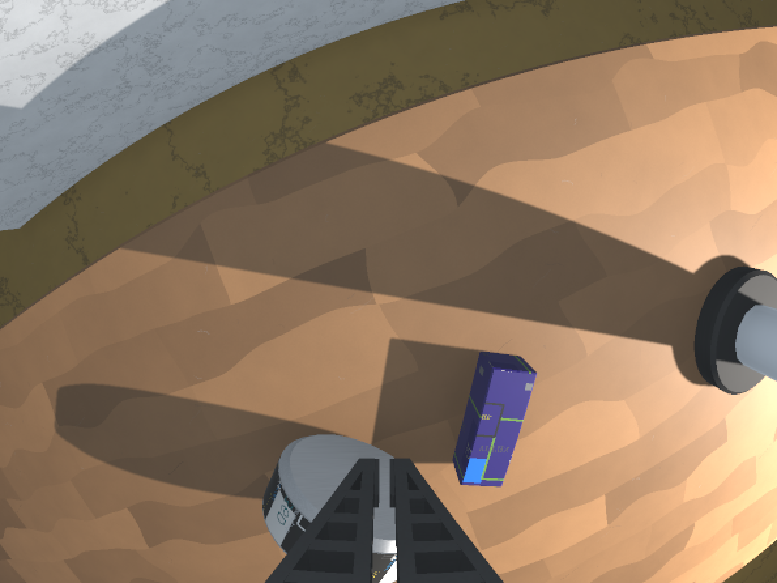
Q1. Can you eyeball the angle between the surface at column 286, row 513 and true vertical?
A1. 42°

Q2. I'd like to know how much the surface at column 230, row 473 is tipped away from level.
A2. 0°

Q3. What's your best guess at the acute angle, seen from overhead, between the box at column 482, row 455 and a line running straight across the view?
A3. 80°

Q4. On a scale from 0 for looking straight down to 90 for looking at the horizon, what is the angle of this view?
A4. 11°

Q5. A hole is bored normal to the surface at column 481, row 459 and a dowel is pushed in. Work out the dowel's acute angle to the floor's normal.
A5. 0°

